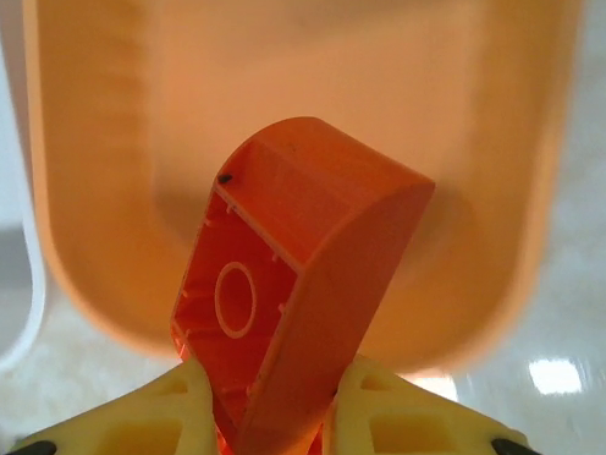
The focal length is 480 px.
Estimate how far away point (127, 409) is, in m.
0.072
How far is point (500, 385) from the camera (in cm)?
21.1
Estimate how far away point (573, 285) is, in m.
0.197
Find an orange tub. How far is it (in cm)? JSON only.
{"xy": [186, 29], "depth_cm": 20.5}
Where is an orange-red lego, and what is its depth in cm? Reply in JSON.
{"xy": [310, 219], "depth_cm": 6.8}
